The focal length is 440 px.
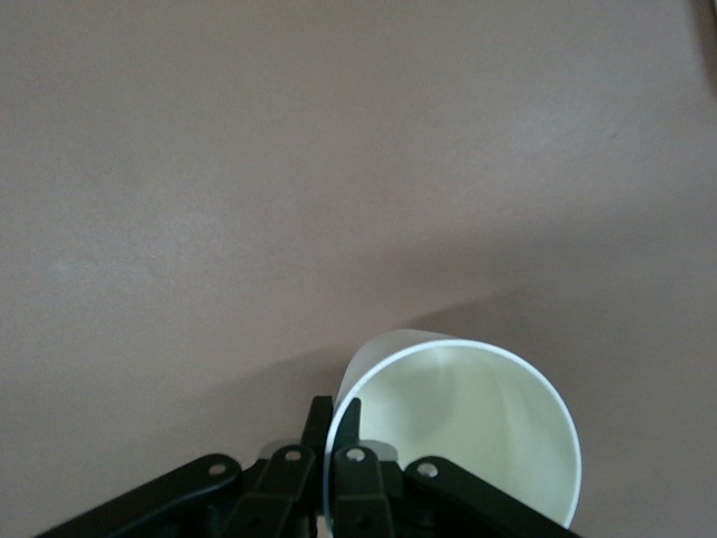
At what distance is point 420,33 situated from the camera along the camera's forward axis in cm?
26.0

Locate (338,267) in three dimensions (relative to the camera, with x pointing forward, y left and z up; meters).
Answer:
(0.261, 0.014, 0.004)

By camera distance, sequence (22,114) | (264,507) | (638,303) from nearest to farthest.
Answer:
(264,507) < (22,114) < (638,303)

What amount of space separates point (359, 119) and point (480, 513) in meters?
0.221

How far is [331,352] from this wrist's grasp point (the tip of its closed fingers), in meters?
0.100

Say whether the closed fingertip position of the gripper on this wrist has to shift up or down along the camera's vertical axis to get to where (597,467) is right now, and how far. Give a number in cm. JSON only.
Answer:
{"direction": "down", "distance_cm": 6.3}

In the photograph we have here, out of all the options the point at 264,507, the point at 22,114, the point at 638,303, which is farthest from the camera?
the point at 638,303

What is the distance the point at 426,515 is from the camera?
0.106 metres

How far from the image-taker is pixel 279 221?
258 mm

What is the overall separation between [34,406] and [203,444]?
10.0cm

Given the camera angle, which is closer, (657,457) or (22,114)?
(22,114)

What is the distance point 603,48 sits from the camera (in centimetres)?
26.8

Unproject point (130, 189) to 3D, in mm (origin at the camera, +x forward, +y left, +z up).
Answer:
(251, 135, 49)

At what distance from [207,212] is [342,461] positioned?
0.605ft

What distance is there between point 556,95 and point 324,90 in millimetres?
143

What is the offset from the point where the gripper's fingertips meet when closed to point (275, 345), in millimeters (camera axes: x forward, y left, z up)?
(96, 42, 19)

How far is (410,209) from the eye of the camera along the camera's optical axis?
263 mm

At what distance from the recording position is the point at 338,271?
0.261m

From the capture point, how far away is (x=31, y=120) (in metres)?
0.246

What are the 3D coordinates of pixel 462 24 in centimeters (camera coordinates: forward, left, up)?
(26.1, -6.1, 15.1)

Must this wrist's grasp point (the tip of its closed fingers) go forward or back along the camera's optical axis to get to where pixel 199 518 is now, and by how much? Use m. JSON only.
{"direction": "back", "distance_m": 0.059}

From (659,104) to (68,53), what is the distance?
14.04 inches

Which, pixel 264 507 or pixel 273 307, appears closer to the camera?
pixel 264 507

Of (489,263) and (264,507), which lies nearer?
(264,507)

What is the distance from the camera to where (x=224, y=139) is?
254 mm

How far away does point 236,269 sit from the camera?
257 millimetres

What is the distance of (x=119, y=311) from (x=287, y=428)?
0.121 m
